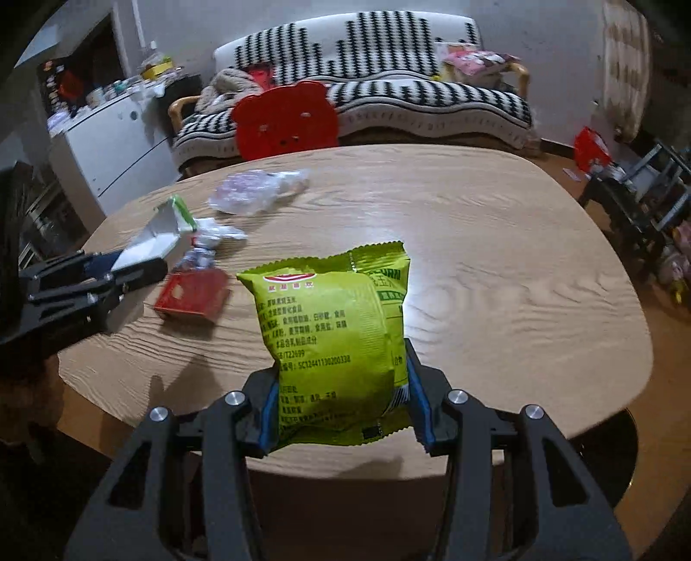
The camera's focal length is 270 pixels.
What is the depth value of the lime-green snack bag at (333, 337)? 89 millimeters.
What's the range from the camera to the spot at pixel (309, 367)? 86 millimeters.
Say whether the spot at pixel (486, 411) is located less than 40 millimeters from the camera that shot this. No.
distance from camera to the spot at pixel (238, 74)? 1033 millimeters.
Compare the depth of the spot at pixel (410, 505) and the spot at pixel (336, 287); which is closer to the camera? The spot at pixel (336, 287).
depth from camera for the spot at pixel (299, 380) 84 millimeters.
